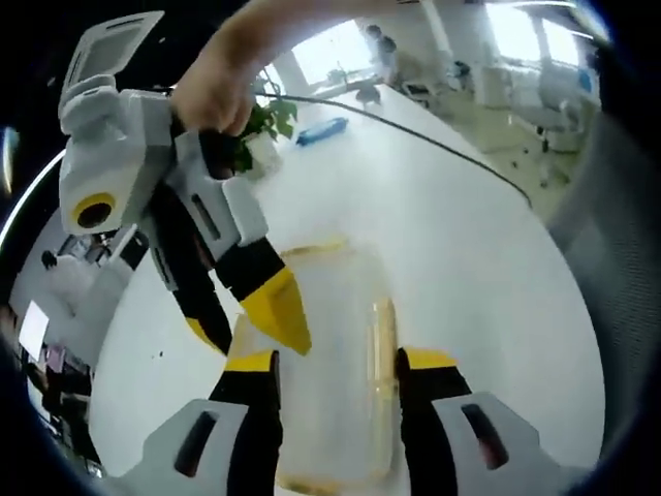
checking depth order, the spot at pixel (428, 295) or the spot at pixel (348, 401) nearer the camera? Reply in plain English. The spot at pixel (348, 401) is the nearer one.
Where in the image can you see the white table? (465, 248)
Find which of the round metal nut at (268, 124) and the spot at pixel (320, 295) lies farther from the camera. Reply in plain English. I don't see a round metal nut.
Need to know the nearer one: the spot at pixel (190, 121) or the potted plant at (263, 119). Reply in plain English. Going with the spot at pixel (190, 121).
